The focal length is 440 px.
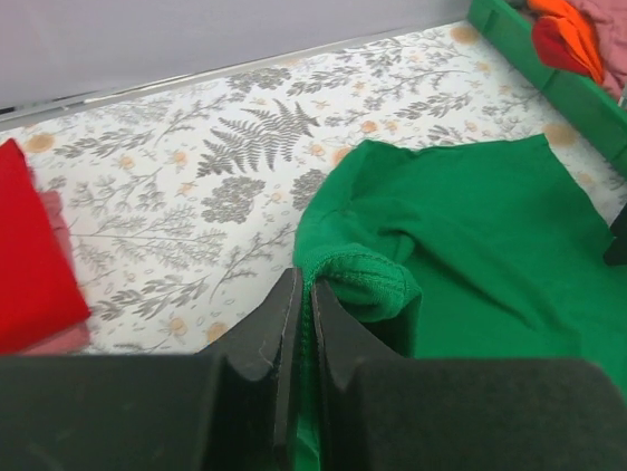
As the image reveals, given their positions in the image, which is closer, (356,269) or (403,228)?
(356,269)

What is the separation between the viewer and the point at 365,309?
0.145 meters

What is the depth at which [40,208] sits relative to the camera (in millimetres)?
386

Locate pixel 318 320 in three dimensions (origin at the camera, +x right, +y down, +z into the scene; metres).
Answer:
(0.001, 0.020, 0.101)

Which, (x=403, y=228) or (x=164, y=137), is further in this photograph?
(x=164, y=137)

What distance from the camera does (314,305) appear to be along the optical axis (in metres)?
0.115

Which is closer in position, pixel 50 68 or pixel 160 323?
pixel 160 323

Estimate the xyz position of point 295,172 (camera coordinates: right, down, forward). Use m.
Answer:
(-0.020, -0.070, 0.484)

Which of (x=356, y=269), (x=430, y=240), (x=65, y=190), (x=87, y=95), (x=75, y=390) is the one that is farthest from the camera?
(x=87, y=95)

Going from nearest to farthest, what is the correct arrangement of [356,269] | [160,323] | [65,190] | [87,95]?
[356,269] → [160,323] → [65,190] → [87,95]

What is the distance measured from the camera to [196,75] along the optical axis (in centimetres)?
56.4

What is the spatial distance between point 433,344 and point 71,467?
1.259 ft

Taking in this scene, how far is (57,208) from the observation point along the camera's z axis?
1.443ft

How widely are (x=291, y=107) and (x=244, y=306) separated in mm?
257

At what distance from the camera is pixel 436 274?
1.387 feet

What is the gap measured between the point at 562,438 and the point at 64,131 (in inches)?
22.56

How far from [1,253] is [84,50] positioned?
0.271 m

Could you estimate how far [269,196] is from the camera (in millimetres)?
466

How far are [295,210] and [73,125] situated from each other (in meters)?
0.283

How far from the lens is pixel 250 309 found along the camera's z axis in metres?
0.404

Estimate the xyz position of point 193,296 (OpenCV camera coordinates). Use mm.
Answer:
(-112, 57, 407)

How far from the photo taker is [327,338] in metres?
0.089

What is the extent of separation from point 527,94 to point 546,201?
17.1 cm
